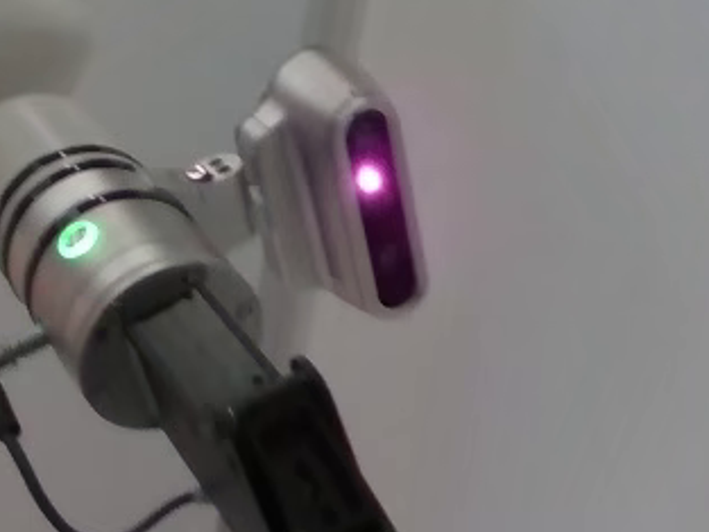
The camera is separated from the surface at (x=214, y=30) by one hundred forty-six centimetres.
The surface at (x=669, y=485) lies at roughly seventy-five centimetres from the camera.
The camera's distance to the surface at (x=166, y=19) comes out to one hundred forty-six centimetres.
